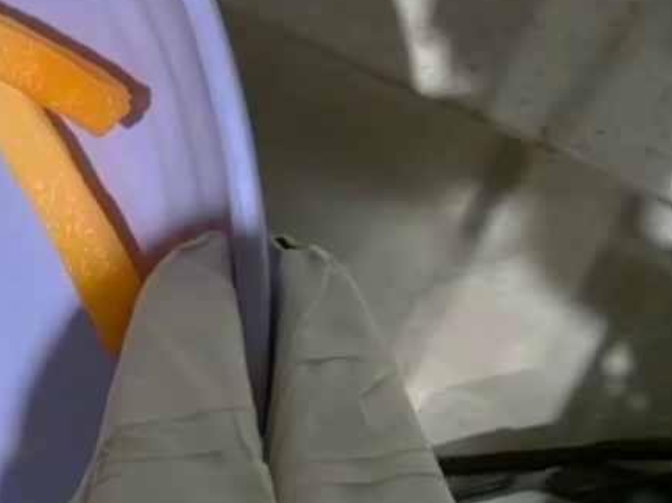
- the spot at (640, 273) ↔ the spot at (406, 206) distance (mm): 62
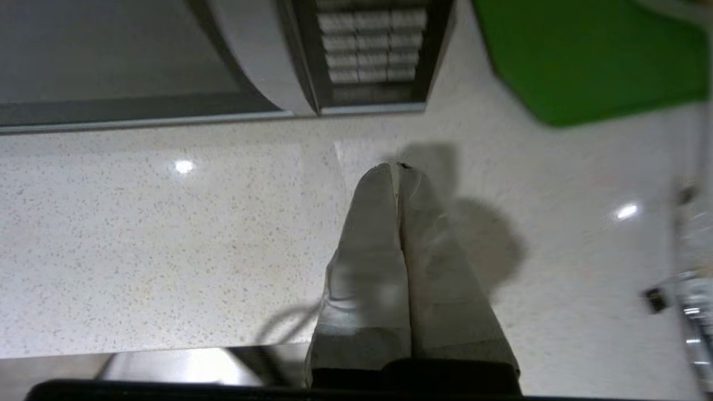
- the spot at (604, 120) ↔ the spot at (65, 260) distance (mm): 543
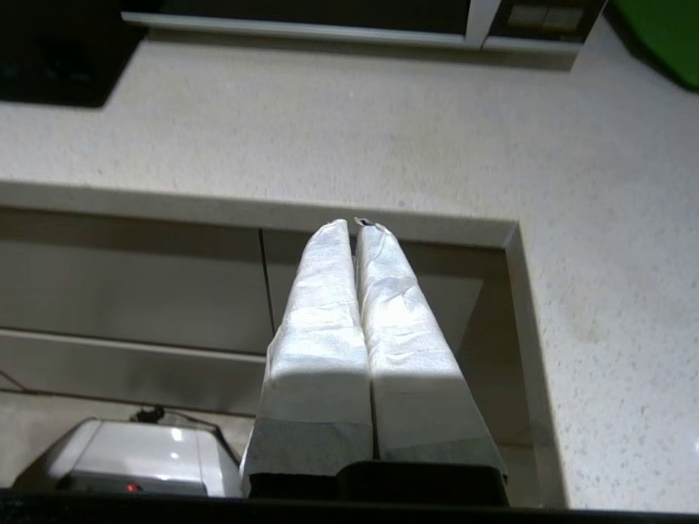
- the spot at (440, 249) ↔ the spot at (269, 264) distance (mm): 174
